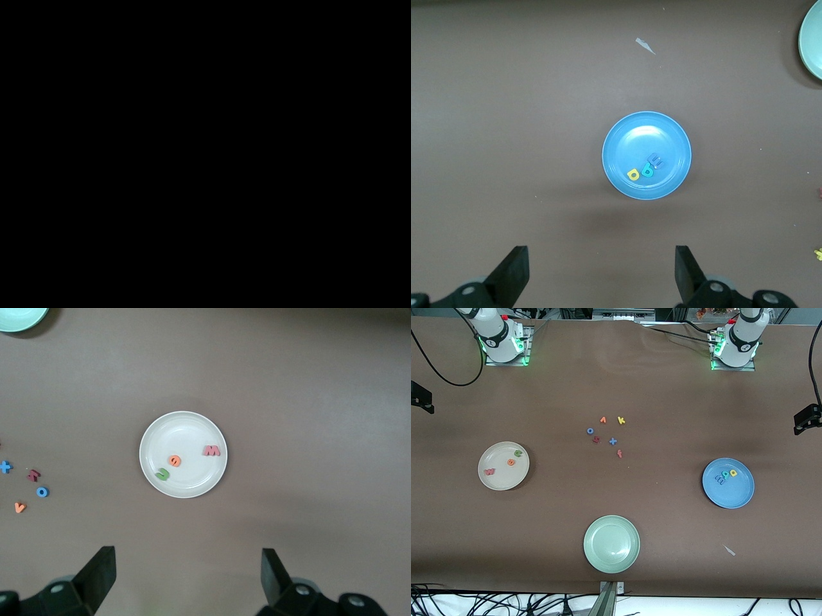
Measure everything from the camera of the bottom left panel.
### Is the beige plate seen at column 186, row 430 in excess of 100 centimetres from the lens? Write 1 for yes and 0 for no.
0

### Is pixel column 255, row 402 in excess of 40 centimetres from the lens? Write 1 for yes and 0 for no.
1

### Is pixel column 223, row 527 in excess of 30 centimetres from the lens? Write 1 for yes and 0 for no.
1

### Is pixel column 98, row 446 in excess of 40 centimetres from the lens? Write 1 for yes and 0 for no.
1

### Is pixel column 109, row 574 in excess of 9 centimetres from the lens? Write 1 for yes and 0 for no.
1

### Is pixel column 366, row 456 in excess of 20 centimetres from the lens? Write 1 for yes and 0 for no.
1

